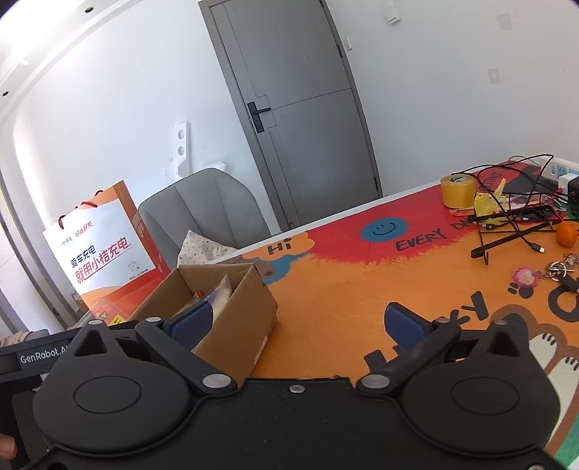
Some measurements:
[INFO] nearest pick (the pink charm @ x=525, y=277, the point at x=303, y=434): The point at x=303, y=434.
[INFO] farther item, the point at x=237, y=324 vs the point at x=184, y=71: The point at x=184, y=71.
[INFO] the point at x=337, y=106 farther than the point at x=294, y=295 by: 1387 mm.
[INFO] depth of the point at x=459, y=344: 76 mm.
[INFO] the point at x=262, y=195 distance from lens: 2025 mm.
